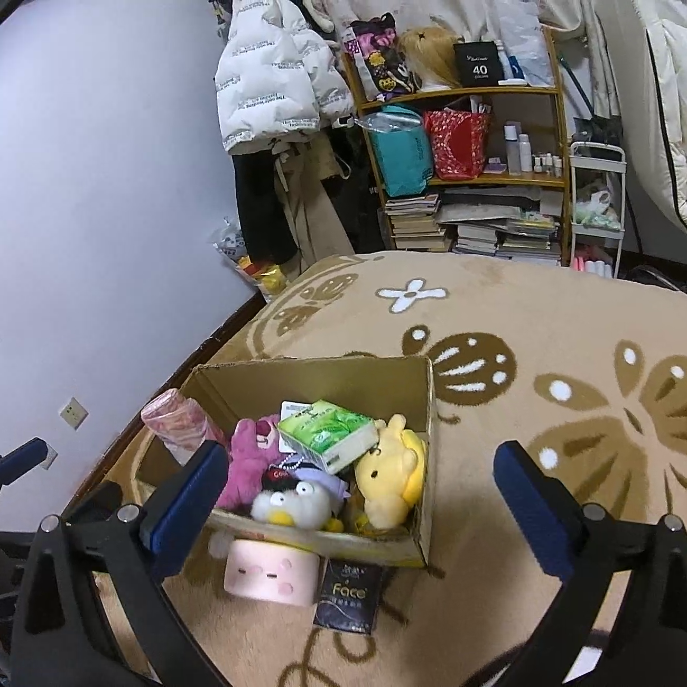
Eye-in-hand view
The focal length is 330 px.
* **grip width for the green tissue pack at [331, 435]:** 56 mm
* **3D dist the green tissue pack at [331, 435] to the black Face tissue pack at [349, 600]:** 138 mm
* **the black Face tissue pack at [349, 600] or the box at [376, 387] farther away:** the box
